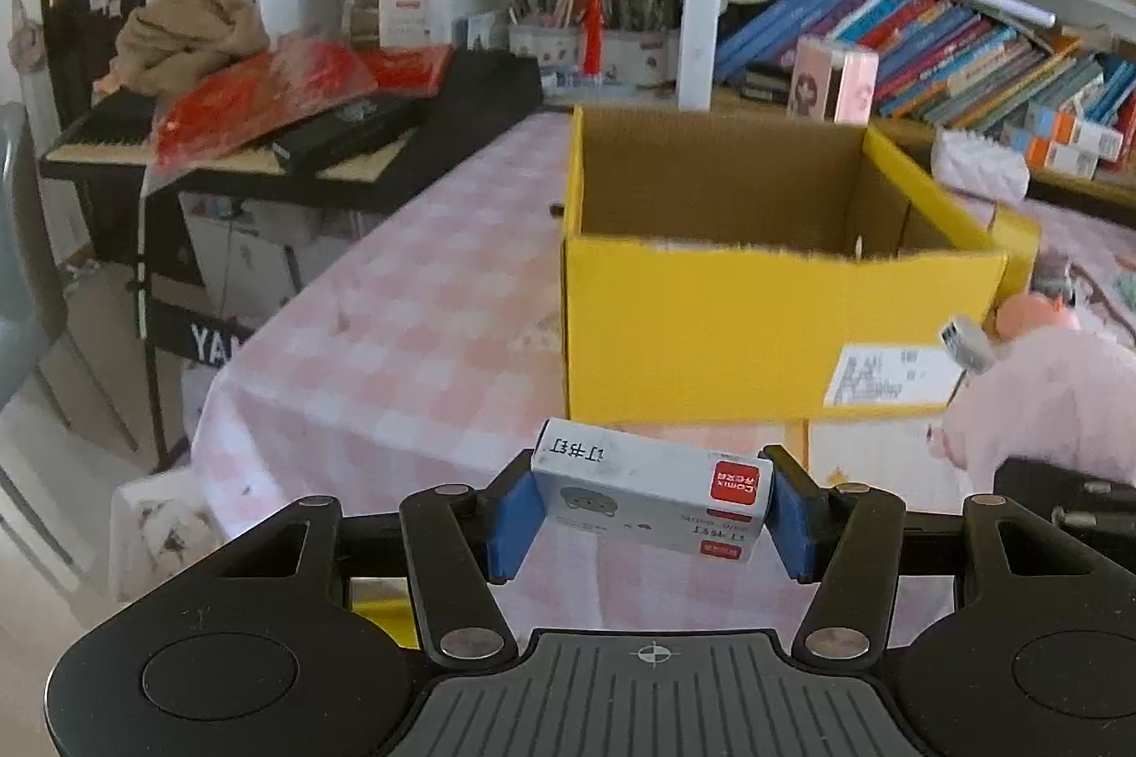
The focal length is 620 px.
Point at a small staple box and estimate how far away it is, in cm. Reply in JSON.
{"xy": [605, 482], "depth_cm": 12.1}
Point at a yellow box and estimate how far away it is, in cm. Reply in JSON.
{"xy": [703, 199], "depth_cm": 49.7}
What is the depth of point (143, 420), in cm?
114.1
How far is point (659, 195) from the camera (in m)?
0.49
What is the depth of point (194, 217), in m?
1.16
